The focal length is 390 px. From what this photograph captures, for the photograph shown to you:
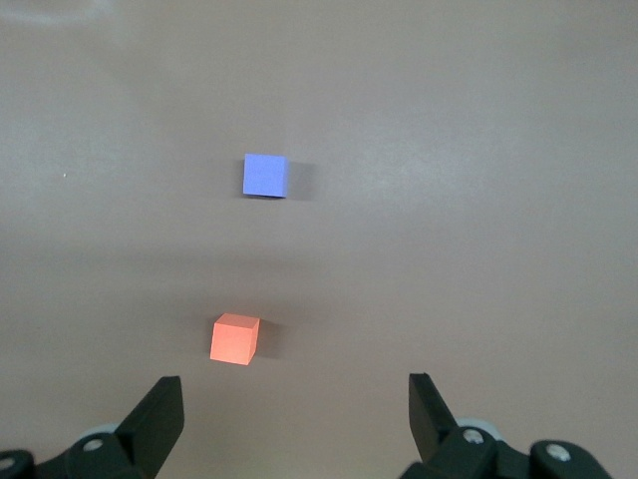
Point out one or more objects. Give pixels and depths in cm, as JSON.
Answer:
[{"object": "orange block", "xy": [234, 340], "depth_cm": 60.7}, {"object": "purple block", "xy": [266, 177], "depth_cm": 57.9}]

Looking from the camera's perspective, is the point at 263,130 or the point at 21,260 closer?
the point at 263,130

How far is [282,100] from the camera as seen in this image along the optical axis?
0.62m

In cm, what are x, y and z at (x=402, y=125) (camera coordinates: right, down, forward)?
(12.9, -18.6, 61.8)

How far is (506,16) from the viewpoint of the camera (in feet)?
1.95

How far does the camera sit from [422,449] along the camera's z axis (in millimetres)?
134

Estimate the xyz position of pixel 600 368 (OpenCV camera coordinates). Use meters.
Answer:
(0.473, 0.216, 0.648)

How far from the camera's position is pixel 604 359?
64.6 centimetres

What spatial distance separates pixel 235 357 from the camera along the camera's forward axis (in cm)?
61.0

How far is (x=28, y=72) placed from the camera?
634mm

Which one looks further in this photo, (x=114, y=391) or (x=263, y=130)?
(x=114, y=391)

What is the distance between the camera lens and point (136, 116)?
63.4 centimetres

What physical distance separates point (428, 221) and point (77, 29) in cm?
65.3

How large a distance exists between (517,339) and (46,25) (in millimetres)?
938

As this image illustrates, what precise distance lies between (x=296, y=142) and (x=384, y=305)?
0.31 metres

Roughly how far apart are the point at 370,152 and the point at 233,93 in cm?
24.1

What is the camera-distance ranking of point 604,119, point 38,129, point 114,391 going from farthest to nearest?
point 114,391, point 38,129, point 604,119

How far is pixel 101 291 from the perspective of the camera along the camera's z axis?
670 millimetres
